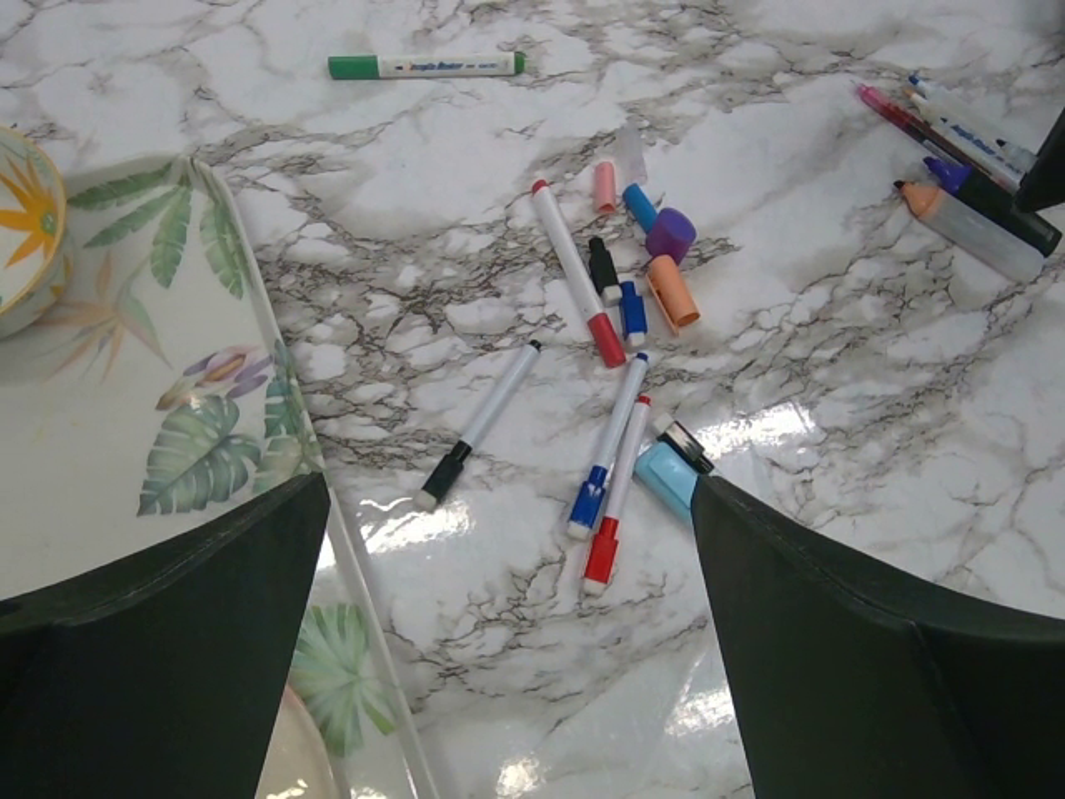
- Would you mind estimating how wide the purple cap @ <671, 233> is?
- About 2.4 cm
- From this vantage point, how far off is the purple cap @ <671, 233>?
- About 36.9 cm
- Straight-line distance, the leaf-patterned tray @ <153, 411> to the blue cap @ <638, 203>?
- About 29.7 cm
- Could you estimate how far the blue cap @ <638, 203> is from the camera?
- About 39.5 cm
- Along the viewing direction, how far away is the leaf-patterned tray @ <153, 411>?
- About 34.1 cm
